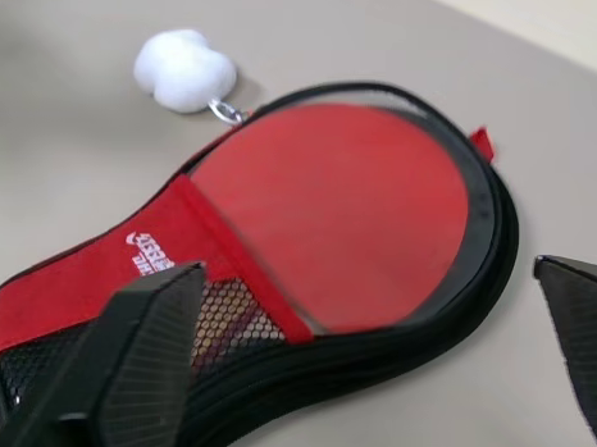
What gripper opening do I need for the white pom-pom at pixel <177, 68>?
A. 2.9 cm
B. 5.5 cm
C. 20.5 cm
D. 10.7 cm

B

